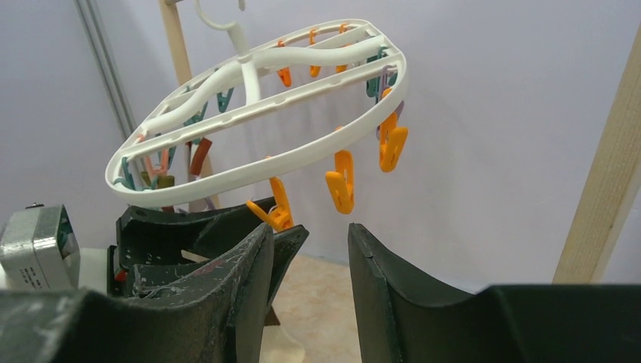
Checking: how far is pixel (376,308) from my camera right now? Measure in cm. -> 8.4
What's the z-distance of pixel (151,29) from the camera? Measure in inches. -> 29.0
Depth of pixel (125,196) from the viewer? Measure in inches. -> 10.3
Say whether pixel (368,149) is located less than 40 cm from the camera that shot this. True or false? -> False.
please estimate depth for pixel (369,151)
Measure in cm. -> 65.6
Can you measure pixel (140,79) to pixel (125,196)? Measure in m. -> 0.677
